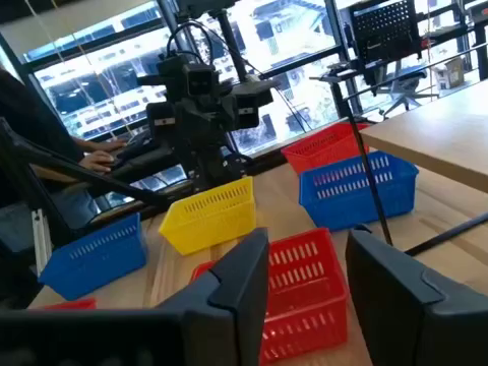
the yellow basket at (209, 218) horizontal side vs hand: Left
tool tip to the red basket at (305, 326): 0.19 m
